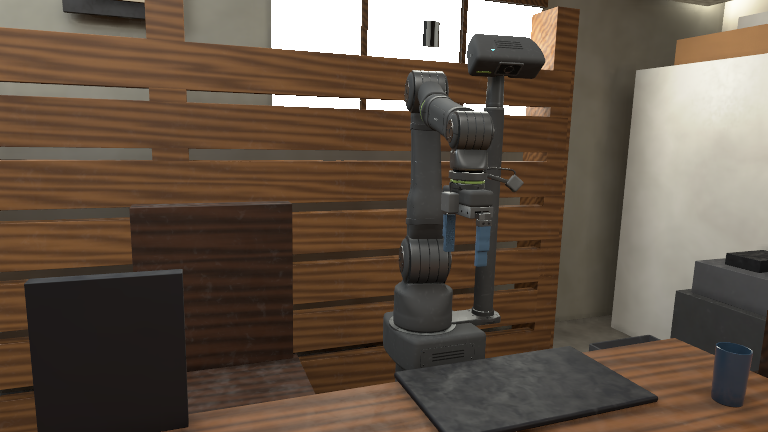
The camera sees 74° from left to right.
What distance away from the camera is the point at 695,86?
117.86 inches

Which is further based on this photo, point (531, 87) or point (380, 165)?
point (531, 87)

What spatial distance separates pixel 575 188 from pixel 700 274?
1.141 m

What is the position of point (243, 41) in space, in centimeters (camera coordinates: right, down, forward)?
(-74.1, -92.1, 270.7)

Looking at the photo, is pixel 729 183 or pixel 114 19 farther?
pixel 729 183

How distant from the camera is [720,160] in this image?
286.7 centimetres

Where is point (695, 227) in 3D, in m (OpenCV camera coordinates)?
(1.836, 0.068, 3.024)

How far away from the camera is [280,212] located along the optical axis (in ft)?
5.917

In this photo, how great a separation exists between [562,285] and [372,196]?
1.937 meters

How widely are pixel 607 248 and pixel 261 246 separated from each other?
2.900m

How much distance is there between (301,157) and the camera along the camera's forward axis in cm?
291.1

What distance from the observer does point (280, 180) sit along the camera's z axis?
2293 millimetres

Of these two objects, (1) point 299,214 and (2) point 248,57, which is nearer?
(2) point 248,57

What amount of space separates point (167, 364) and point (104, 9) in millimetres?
2135

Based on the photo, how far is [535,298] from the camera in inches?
113.97

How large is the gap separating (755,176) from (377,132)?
2.007 meters

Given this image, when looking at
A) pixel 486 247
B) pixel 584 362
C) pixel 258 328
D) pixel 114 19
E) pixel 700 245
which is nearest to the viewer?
pixel 486 247

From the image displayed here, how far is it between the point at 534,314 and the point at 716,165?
52.08 inches

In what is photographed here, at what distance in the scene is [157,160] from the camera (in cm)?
210.6

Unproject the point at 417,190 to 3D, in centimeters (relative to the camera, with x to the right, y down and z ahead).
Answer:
(8.2, -6.2, 125.5)

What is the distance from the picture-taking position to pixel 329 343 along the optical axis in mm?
2501

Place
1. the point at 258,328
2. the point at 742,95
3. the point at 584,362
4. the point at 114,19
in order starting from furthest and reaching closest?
the point at 742,95 > the point at 114,19 > the point at 258,328 > the point at 584,362

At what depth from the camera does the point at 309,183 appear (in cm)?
234.1
